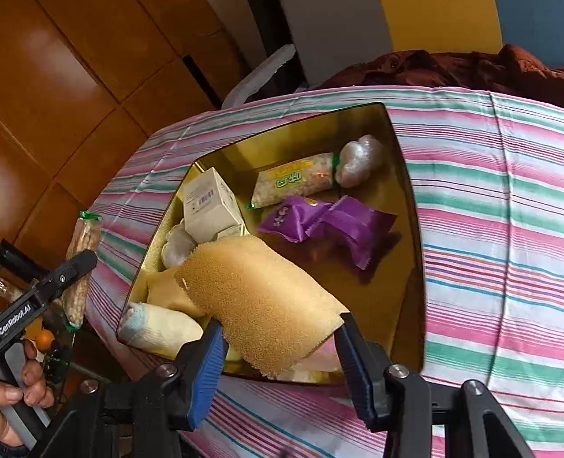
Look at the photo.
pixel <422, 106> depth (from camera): 32.0 centimeters
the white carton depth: 27.3 centimeters
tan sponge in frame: YES
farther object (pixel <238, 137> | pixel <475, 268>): Pixel <238, 137>
